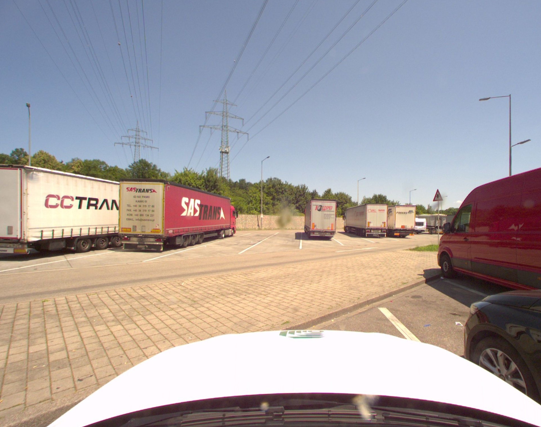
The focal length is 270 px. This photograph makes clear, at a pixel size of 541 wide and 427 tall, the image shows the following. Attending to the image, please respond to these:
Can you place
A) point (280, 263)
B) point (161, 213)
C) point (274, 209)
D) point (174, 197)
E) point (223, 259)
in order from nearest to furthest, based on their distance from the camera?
point (280, 263)
point (223, 259)
point (161, 213)
point (174, 197)
point (274, 209)

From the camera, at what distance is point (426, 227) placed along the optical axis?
137ft

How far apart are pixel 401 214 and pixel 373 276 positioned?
27.2 meters

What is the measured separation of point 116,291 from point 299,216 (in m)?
50.4

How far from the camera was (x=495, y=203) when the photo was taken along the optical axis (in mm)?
5424

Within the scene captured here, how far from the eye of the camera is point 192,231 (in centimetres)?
1952

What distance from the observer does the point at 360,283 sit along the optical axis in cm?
649

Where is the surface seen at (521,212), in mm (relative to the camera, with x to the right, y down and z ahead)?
(4629, -27, 4593)

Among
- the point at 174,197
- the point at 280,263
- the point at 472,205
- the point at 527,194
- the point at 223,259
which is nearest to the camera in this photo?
the point at 527,194

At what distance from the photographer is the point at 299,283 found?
261 inches

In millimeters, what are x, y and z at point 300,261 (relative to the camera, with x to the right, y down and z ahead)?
(1301, 2001, 11299)

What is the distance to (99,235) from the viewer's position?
16775mm

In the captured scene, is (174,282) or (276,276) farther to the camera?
(276,276)

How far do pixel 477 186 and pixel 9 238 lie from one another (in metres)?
17.2

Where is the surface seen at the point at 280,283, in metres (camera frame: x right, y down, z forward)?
(0.26, 1.67, 6.55)

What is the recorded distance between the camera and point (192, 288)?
6285 mm

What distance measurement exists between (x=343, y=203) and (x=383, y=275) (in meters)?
63.6

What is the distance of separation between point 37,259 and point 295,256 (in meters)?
11.7

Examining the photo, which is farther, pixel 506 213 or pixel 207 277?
pixel 207 277

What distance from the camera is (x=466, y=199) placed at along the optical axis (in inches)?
261

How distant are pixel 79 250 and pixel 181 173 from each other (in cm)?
3255

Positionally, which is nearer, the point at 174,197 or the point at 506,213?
the point at 506,213

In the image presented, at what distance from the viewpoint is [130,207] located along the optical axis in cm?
1594
